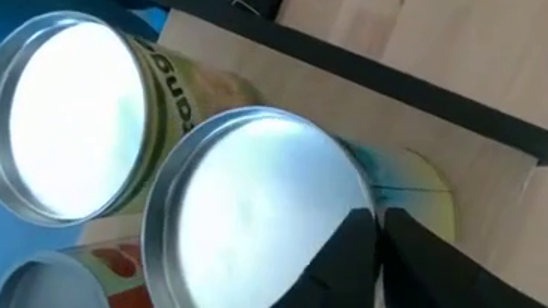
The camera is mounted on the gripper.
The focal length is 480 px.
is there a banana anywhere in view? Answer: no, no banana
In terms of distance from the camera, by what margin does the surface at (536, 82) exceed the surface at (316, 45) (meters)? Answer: 0.124 meters
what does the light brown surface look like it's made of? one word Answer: wood
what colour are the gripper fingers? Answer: black
